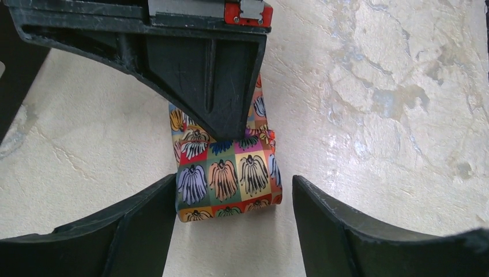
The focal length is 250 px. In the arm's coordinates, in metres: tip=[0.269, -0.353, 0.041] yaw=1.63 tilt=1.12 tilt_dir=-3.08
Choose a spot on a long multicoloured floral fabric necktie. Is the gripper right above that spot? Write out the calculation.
Long multicoloured floral fabric necktie: at (228, 174)
Where the gripper would land: (235, 180)
Error right in the image ≈ -0.003 m
Error up in the image ≈ 0.000 m
Image right, in the arm's axes = (cos(yaw), sin(yaw)) = (cos(1.63), sin(1.63)) = (-0.059, 0.998)
Image up, in the arm's axes = (-sin(yaw), cos(yaw)) = (-0.998, -0.059)
Move = error right × image right + error up × image up = -0.003 × (-0.059, 0.998) + 0.000 × (-0.998, -0.059) = (0.000, -0.003) m
New position = tip + move = (0.269, -0.353) + (0.000, -0.003) = (0.269, -0.356) m
Length of the move = √(0.000² + (-0.003)²) = 0.003 m
Lined up (within 0.02 m)? 0.003 < 0.02, so yes
